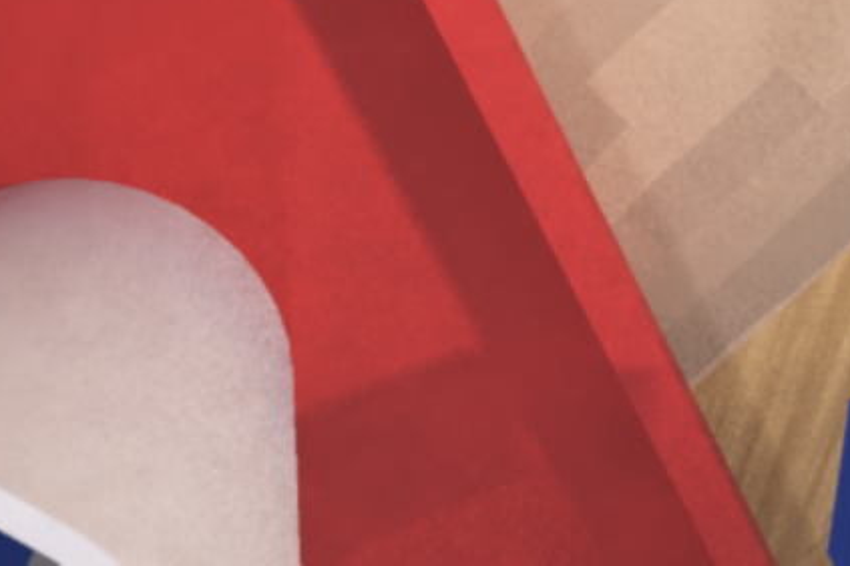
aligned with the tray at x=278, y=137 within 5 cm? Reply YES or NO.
YES.
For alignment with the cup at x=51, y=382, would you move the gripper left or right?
Left.
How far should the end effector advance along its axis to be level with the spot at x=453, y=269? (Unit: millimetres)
About 43 mm.
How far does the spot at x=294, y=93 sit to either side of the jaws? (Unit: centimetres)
Left: 1.8 cm.
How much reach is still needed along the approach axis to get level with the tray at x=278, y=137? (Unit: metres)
About 0.043 m.
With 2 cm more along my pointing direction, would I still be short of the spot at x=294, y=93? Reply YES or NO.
YES.
